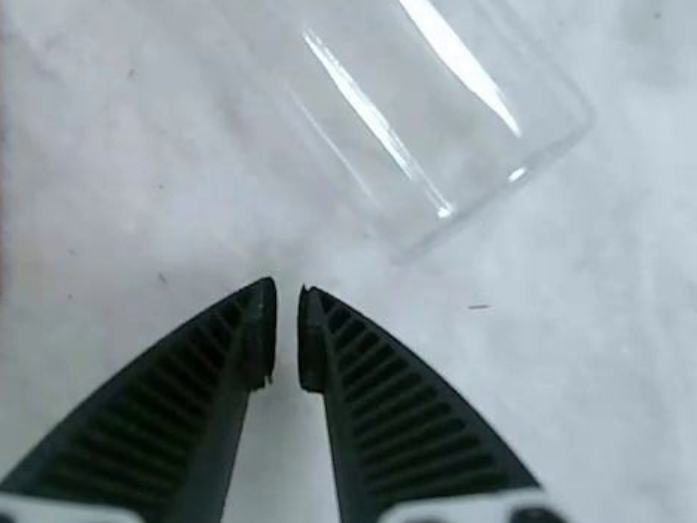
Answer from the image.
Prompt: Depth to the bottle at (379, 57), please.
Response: Somewhere near 0.155 m.

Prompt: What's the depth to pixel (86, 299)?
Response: Around 0.157 m.

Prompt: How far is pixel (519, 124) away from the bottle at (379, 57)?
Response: I'd say 0.036 m.

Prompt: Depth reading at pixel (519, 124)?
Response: Approximately 0.160 m.

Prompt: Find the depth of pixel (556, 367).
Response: Somewhere near 0.164 m.

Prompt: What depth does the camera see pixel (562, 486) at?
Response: Close to 0.165 m.

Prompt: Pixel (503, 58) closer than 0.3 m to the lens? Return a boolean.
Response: True

